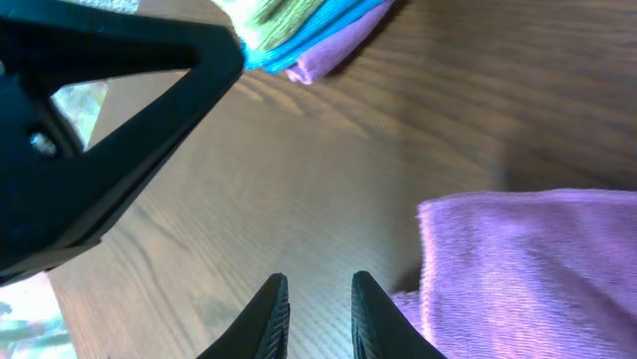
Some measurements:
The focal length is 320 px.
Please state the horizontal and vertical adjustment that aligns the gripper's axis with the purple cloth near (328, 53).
Right by 0.9 cm / up by 5.5 cm
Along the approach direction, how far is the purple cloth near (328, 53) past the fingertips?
19.4 cm
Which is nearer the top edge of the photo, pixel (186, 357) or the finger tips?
The finger tips
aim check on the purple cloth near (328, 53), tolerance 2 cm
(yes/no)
No
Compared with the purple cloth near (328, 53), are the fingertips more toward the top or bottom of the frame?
Bottom
